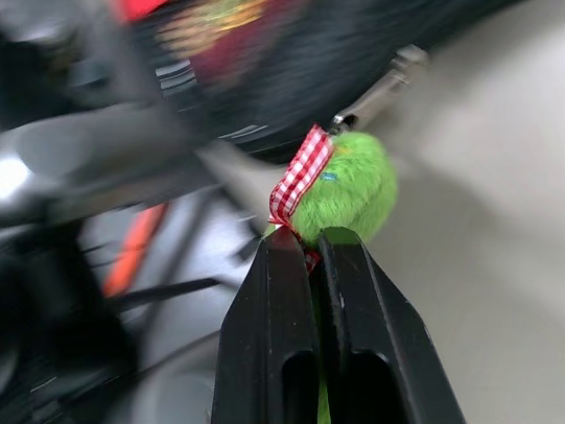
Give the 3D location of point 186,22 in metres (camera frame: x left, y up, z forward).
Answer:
(0.036, 0.070, 0.148)

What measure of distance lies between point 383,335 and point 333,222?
3.2cm

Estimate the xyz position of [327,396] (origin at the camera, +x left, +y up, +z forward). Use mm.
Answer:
(-7, -30, 69)

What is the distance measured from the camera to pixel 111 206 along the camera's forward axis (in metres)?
0.374

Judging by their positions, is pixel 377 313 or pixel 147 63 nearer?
pixel 377 313

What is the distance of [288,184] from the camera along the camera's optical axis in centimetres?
9.3

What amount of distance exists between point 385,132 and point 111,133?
0.979 feet

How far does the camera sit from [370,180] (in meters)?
0.095

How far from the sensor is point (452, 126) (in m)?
0.133

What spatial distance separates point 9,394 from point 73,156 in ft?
0.594

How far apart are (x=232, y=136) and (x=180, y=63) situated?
3.5 cm

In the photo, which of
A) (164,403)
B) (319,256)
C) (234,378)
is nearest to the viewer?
(234,378)

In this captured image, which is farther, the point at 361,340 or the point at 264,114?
the point at 264,114

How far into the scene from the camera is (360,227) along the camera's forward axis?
0.311 ft

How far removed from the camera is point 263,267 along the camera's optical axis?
2.97 inches

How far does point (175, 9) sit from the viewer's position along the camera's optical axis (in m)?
0.150

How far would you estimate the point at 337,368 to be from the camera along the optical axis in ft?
0.209

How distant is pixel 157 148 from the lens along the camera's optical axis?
393mm

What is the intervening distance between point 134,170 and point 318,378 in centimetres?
34.6

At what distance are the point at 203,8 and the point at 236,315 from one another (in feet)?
0.399

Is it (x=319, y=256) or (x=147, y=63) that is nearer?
(x=319, y=256)

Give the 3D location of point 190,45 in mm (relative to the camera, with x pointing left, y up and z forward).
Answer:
(34, 61, 148)

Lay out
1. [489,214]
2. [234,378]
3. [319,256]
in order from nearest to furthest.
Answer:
[234,378], [319,256], [489,214]
